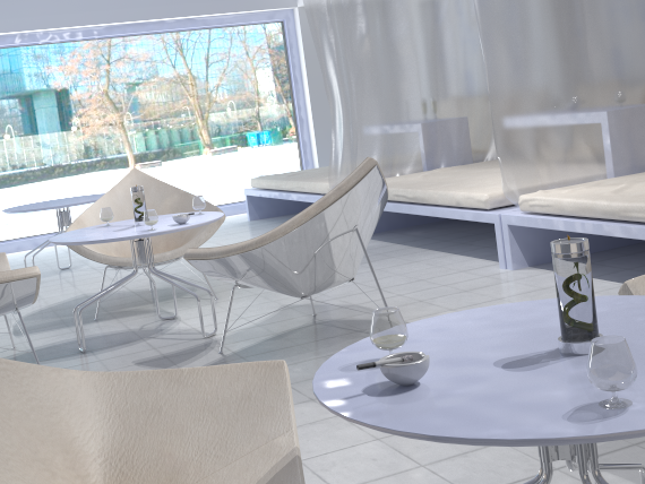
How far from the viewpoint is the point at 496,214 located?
17.5 feet

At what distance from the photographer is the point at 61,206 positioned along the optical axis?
6.92m

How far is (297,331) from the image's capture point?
4.54 metres

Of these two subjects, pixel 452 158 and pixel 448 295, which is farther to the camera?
pixel 452 158

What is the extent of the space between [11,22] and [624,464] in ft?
27.0

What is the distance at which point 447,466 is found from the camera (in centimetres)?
271

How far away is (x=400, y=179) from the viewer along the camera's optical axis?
6.93 m

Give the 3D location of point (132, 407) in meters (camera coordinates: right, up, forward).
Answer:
(-0.39, -0.34, 2.10)

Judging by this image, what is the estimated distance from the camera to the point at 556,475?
2.56 metres

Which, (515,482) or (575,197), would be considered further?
(575,197)

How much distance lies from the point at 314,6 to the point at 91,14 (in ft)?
9.90

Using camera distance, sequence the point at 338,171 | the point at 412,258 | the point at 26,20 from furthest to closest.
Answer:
the point at 26,20 → the point at 338,171 → the point at 412,258

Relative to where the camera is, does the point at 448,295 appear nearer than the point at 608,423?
No

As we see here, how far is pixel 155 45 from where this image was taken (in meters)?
11.3

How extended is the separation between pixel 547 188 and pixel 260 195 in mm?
3945

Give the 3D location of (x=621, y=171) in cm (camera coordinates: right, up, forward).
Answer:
(166, 39, 554)

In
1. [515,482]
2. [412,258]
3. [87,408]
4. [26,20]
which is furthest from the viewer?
[26,20]

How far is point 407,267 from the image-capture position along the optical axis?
5.80m

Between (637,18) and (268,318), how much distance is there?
8.80 ft

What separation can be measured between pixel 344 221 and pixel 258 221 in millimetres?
5226

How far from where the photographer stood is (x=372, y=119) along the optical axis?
24.3 feet

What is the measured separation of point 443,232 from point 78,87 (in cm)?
561

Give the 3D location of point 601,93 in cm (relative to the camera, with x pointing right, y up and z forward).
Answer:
(155, 83, 551)
